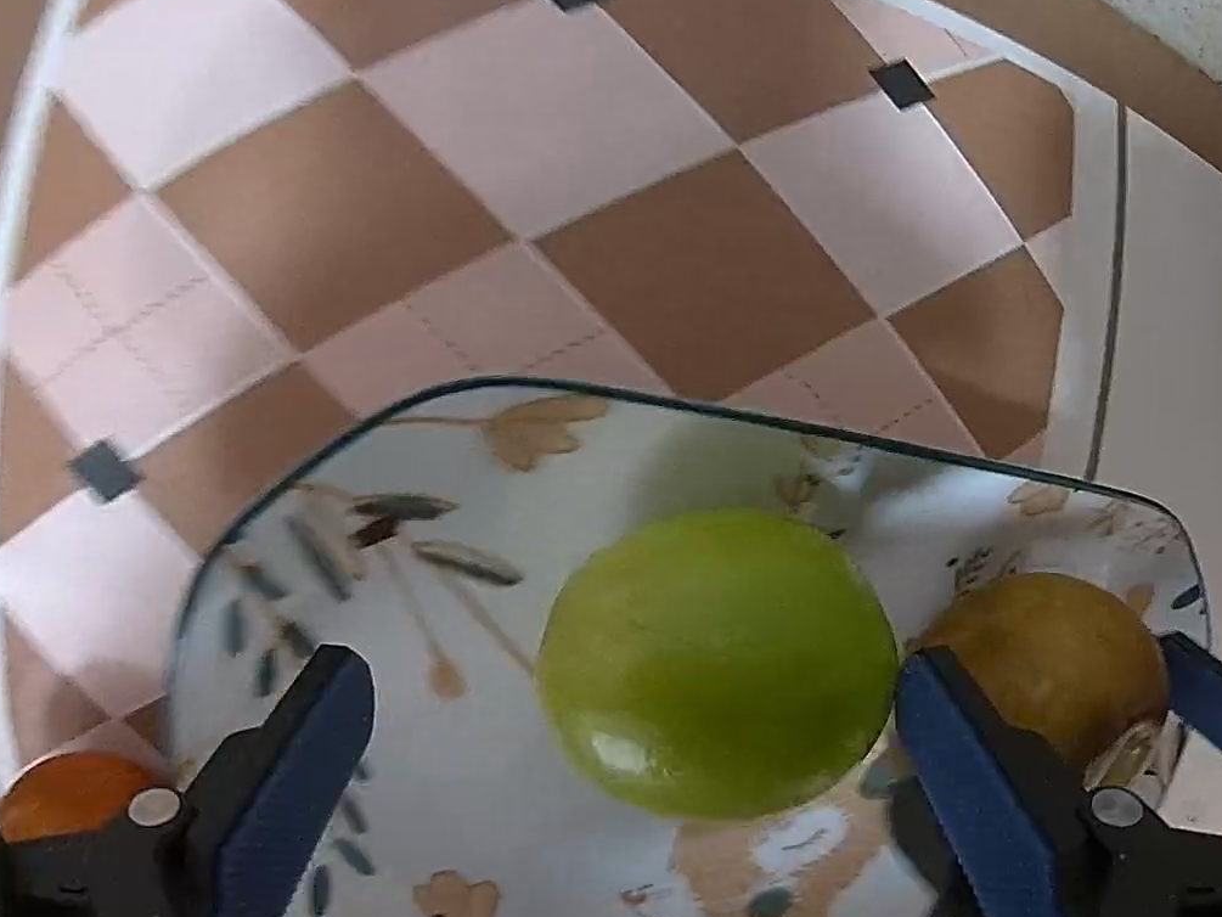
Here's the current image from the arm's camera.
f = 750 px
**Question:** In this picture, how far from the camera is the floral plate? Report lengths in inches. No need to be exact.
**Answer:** Close to 5 inches.

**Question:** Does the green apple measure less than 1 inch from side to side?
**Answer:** No.

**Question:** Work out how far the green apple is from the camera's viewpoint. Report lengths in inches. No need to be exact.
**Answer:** 4 inches.

